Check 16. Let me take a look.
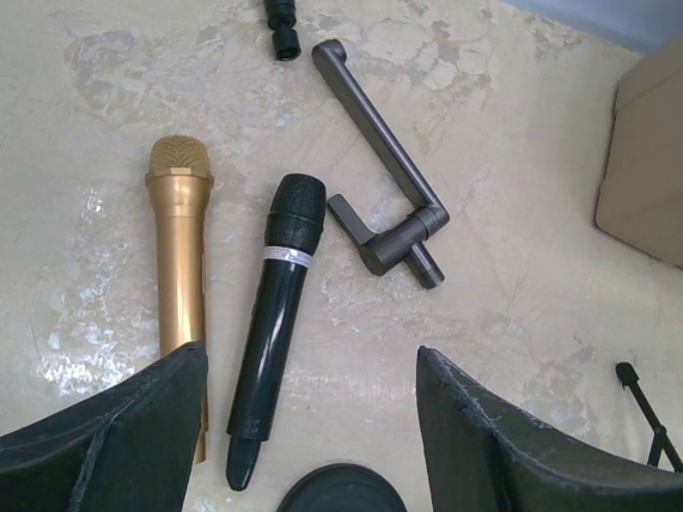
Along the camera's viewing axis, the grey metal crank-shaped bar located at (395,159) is 45.1 cm out.
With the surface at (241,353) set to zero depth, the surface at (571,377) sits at 8.8 cm.
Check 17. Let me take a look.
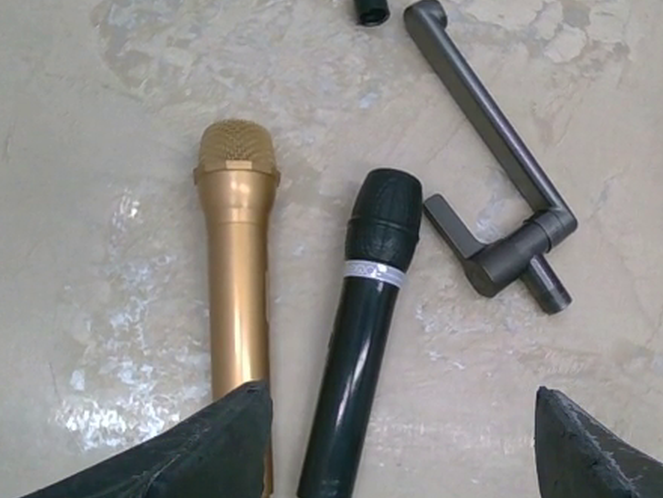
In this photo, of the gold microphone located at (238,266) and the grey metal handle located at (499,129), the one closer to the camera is the gold microphone.
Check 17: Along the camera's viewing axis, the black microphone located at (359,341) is 37.4 cm out.
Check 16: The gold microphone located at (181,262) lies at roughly 36.0 cm from the camera.
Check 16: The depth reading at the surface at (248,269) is 40.8 cm.
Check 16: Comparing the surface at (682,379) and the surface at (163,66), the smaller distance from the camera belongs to the surface at (163,66).
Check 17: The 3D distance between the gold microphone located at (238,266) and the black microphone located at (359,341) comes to 7.9 cm.
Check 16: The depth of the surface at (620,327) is 51.1 cm.
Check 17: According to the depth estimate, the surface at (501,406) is 40.8 cm from the camera.
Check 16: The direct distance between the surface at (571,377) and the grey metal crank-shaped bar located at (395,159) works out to 26.2 cm.
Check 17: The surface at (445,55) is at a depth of 44.8 cm.
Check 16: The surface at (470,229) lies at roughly 48.2 cm from the camera.
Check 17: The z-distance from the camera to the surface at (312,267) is 41.6 cm.
